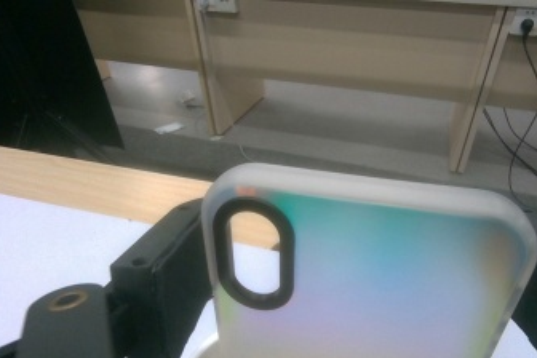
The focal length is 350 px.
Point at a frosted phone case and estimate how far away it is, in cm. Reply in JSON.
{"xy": [409, 262], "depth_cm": 7.3}
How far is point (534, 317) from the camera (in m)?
0.083
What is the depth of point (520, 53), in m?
1.197
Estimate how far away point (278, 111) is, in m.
2.006
